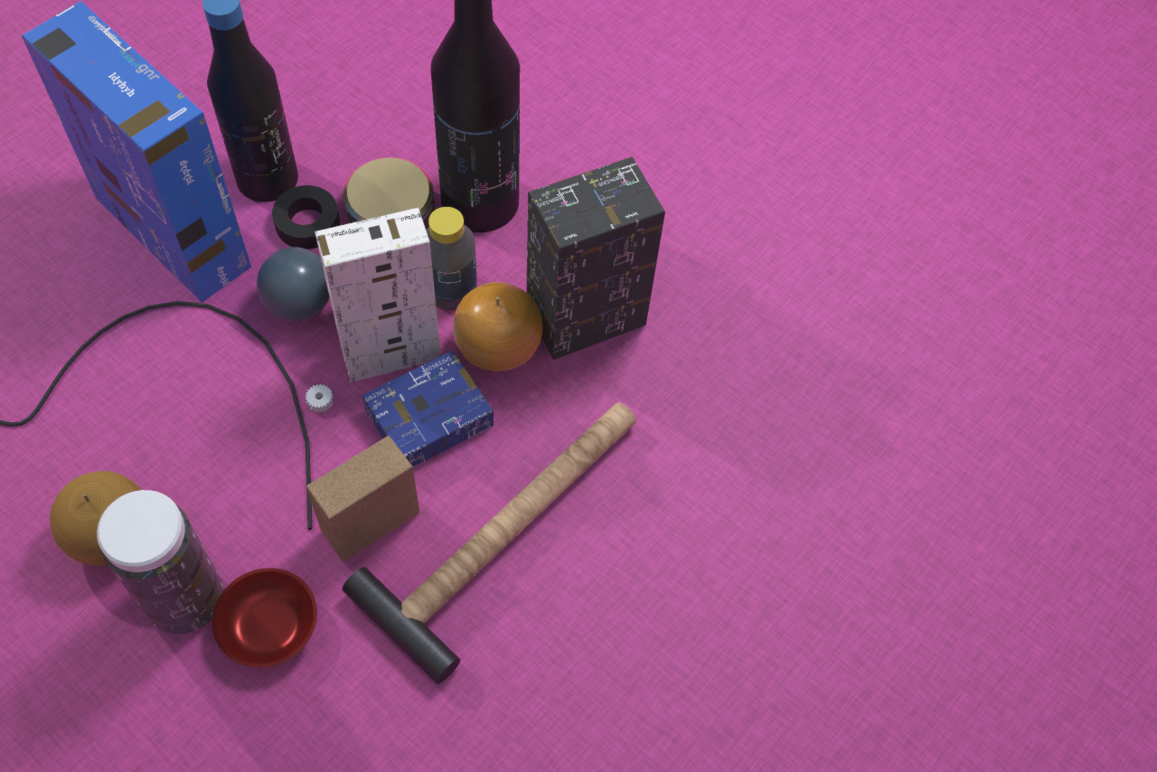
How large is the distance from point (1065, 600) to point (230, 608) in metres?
0.691

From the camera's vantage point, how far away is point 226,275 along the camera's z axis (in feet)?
3.918

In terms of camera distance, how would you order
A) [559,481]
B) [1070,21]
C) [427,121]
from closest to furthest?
[559,481], [427,121], [1070,21]

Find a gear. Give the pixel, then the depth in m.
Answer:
[321, 402], 1.140 m

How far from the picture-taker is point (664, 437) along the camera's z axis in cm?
114.9

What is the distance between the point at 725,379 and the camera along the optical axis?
1.181m

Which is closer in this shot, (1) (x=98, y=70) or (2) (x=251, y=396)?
(1) (x=98, y=70)

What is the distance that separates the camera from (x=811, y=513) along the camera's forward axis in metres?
1.119

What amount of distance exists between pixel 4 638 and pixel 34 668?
38mm

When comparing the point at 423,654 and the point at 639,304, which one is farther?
the point at 639,304

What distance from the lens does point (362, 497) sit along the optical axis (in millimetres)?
1008

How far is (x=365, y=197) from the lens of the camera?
121.8cm

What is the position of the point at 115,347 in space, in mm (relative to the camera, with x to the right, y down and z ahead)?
(-417, -35, 1168)

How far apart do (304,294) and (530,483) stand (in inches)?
10.31

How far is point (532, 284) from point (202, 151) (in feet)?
0.984

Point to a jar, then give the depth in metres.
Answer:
(160,560), 0.921 metres

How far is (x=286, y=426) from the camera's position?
3.733ft

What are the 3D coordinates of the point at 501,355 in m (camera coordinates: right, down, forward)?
(-0.067, -0.026, 1.124)

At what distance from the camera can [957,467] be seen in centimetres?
114.7
